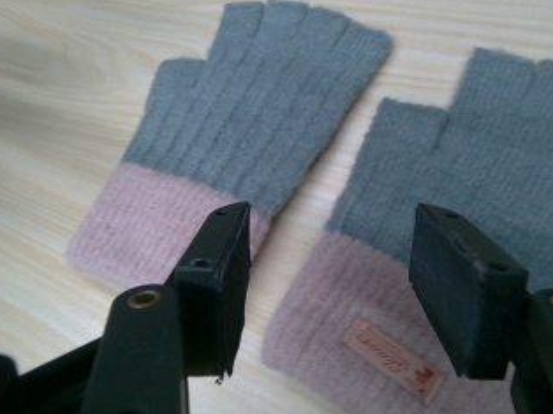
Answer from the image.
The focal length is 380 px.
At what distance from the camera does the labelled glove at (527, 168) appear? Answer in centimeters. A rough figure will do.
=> 14
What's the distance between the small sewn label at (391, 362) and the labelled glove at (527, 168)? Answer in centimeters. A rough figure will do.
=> 8
